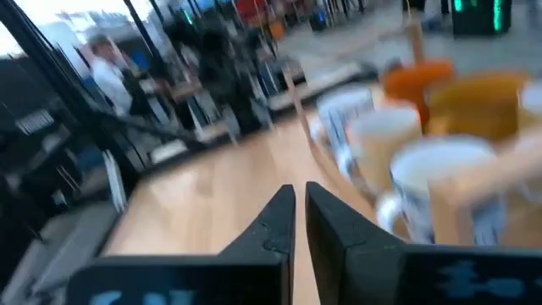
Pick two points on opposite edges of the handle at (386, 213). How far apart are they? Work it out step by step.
True size ≈ 2.0 cm
Opposite edges: (376, 213), (400, 213)
Apparent size = 400 - 376 = 24 px
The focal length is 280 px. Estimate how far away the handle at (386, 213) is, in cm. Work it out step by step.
Distance from the camera = focal length × true size / apparent size = 280 × 2.0 / 24 = 23.3 cm
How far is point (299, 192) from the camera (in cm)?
46.8
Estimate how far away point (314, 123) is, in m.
0.676
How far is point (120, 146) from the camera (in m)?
0.756
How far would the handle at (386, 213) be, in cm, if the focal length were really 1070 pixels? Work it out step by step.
Distance from the camera = focal length × true size / apparent size = 1070 × 2.0 / 24 = 89.2 cm
